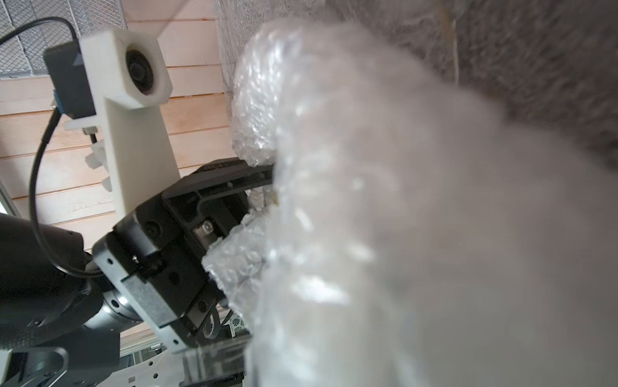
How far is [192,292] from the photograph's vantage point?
0.112m

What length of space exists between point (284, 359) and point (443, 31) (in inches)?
3.99

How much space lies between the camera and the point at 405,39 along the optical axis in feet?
0.341

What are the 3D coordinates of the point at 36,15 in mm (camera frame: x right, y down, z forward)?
(-371, -226, 325)

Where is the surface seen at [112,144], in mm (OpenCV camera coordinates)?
(-94, -22, 117)

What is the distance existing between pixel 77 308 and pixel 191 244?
9.1cm

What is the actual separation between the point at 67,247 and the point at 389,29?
194 mm

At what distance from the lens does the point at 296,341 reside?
0.062 m

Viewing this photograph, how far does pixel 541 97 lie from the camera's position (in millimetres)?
72

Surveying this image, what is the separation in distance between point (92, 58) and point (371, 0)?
4.89 inches

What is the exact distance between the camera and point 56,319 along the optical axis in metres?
0.132

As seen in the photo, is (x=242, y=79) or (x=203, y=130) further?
(x=203, y=130)

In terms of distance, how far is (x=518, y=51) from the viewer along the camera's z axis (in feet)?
0.243

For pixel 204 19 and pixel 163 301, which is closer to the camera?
pixel 163 301

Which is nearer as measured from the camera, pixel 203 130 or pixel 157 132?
pixel 157 132

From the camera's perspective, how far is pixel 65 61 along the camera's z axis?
112 mm

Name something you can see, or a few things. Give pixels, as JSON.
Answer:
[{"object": "bubble wrap", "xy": [402, 258]}]

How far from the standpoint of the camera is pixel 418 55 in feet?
0.327
